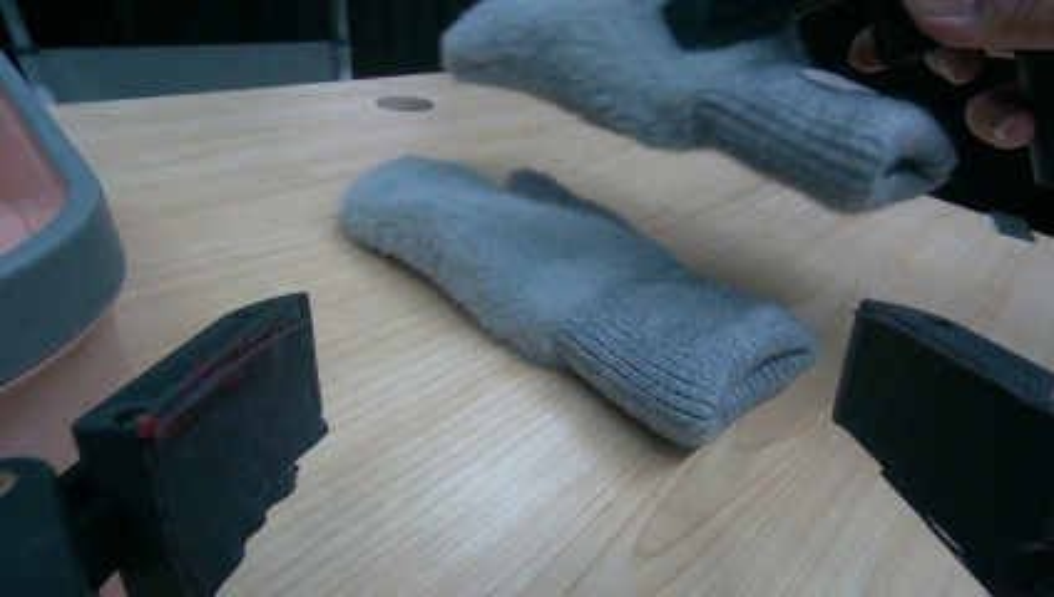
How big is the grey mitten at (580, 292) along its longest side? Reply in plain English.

At its longest, the grey mitten at (580, 292) measures roughly 0.208 m.

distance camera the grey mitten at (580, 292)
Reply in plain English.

The camera's distance to the grey mitten at (580, 292) comes out to 0.211 m.

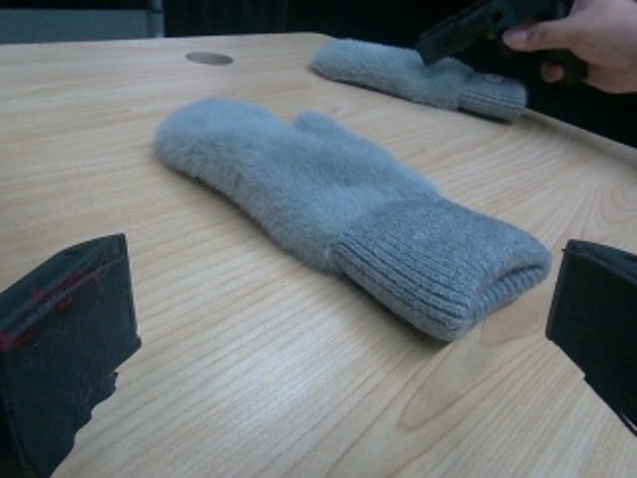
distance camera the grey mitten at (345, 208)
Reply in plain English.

The camera's distance to the grey mitten at (345, 208) comes out to 0.206 m.

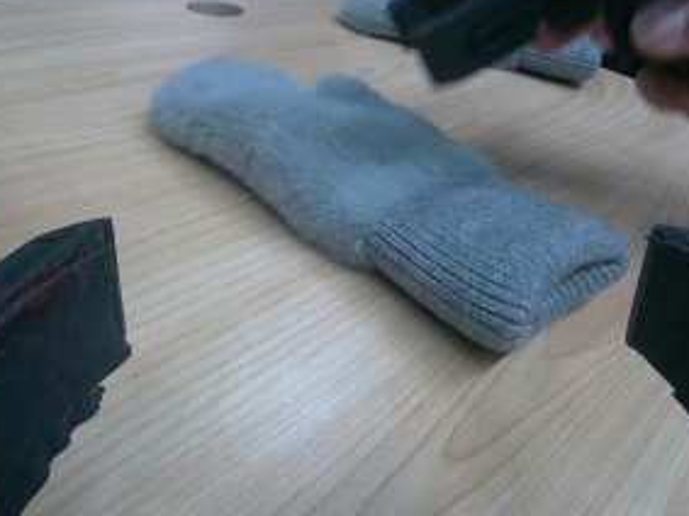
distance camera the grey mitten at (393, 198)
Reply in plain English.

The camera's distance to the grey mitten at (393, 198) comes out to 0.203 m.

